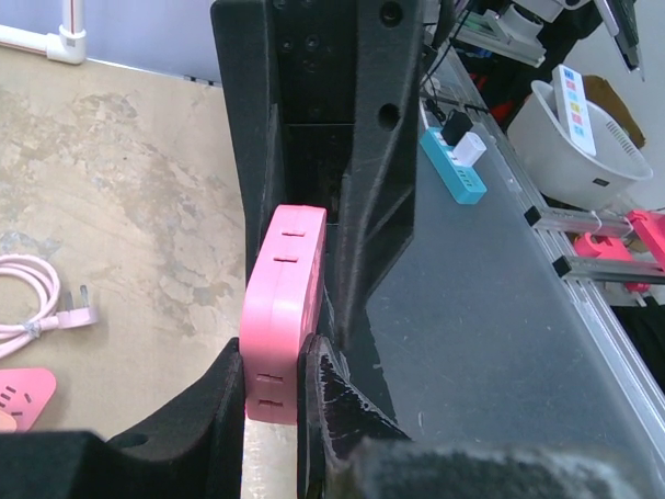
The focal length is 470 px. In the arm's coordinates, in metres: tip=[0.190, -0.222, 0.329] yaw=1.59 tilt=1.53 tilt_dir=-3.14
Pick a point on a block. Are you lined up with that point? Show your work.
Block: at (278, 307)
Going straight down, the gripper lands at: (281, 344)
Offset right in the picture ≈ -0.008 m
Offset up in the picture ≈ -0.004 m
Picture right, in the arm's axes = (cos(yaw), sin(yaw)) = (cos(1.59), sin(1.59)) = (-0.019, 1.000)
Picture up, in the arm's axes = (-sin(yaw), cos(yaw)) = (-1.000, -0.019)
Move = offset right * picture right + offset up * picture up = -0.008 * (-0.019, 1.000) + (-0.004) * (-1.000, -0.019) = (0.004, -0.008) m
New position = tip + move = (0.190, -0.222) + (0.004, -0.008) = (0.194, -0.230) m
Distance to move = sqrt(0.004^2 + (-0.008)^2) = 0.009 m
Lined up (within 0.02 m)? 0.009 < 0.02, so yes
